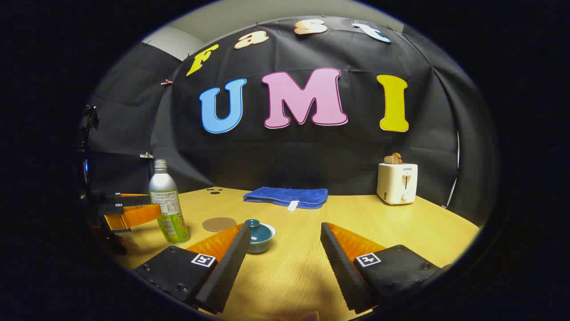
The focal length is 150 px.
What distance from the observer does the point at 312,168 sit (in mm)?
539

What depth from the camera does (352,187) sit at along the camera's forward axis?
1.666 feet

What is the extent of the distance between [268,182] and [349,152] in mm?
358

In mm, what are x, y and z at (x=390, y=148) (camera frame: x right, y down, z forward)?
(382, -64, 418)

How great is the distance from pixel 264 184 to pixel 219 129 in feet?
1.225

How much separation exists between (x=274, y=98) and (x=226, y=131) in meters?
0.278

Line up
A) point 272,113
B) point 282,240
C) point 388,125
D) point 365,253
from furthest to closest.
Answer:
point 272,113 → point 388,125 → point 282,240 → point 365,253

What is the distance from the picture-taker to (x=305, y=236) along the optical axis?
0.270m

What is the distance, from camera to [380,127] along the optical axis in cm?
41.4

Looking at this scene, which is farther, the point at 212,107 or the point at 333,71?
the point at 212,107

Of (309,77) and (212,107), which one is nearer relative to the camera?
(309,77)

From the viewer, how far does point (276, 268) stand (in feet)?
0.554

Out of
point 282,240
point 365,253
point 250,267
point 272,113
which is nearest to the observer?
point 365,253

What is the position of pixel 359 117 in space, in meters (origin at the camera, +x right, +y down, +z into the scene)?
(0.260, -0.186, 0.435)

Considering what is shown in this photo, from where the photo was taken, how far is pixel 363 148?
46.0cm

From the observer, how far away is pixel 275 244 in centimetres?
24.5

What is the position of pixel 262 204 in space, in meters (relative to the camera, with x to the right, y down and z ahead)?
(-0.083, 0.162, 0.482)

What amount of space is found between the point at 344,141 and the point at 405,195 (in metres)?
0.301

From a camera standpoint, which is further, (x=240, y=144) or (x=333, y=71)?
(x=240, y=144)

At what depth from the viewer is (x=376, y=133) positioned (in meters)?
0.425

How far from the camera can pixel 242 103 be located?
22.29 inches

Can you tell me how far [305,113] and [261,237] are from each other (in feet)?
1.553

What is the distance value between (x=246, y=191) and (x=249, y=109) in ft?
1.377
